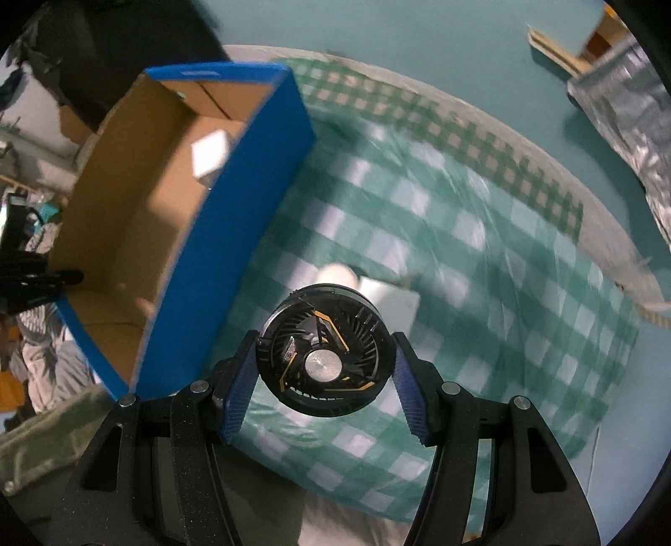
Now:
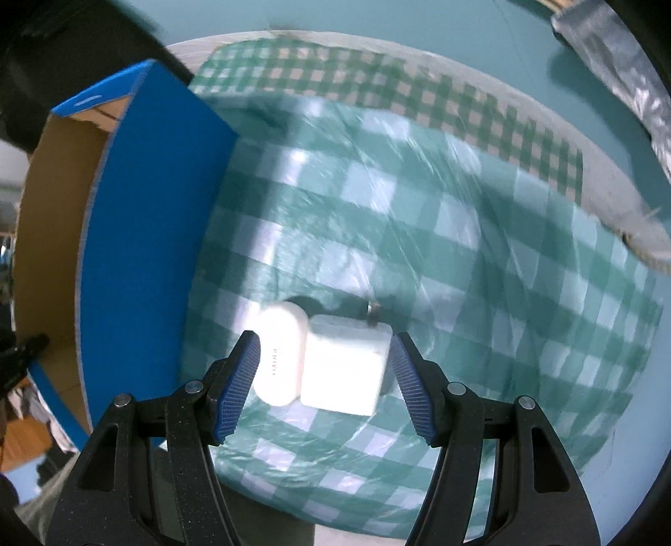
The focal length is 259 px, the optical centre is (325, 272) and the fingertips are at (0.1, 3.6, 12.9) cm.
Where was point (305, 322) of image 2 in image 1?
[354, 282]
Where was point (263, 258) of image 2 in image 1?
[325, 232]
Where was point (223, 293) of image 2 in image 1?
[285, 255]
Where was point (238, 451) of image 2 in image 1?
[261, 404]
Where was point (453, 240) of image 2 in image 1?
[464, 241]
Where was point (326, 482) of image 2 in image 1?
[338, 441]
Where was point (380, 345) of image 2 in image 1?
[410, 306]
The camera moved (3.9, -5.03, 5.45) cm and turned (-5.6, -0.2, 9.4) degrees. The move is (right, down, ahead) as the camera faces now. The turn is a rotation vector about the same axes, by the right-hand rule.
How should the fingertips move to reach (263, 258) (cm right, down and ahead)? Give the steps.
Match in image 1: (325, 232)
Lens distortion: small
Corrected for the turn = (325, 232) rotated by (5.6, 0.2, -9.4) degrees = (317, 206)
Disparity in x = 317 - 263 = 54 px
Pixels from centre = 317 - 325 = -8 px
Depth = (focal length * move right - pixels from centre * move ahead) / disparity = (259 * 3.9 - (-8) * 5.45) / 54 = (1010.1 - (-43.6)) / 54 = 1053.7 / 54 = 19.5 cm
Right of the camera = (x - centre x) * depth / focal length = (263 - 325) * 19.5 / 259 = -4.7 cm
Down from the camera = (y - centre y) * depth / focal length = (258 - 272) * 19.5 / 259 = -1.1 cm
From the fingertips = (right, down, depth) - fingertips = (-4.7, -1.1, 19.5) - (0.1, 3.6, 12.9) = (-4.8, -4.7, 6.6) cm
Is that point where the fingertips would close? no
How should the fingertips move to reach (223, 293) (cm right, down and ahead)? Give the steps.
Match in image 1: (285, 255)
Lens distortion: too large to triangulate
Estimated depth ~ 19.0 cm
Right of the camera ~ -7.9 cm
Down from the camera ~ 1.7 cm
From the fingertips = (right, down, depth) - fingertips = (-7.9, 1.7, 19.0) - (0.1, 3.6, 12.9) = (-8.0, -1.9, 6.1) cm
Is that point where the fingertips would close? no
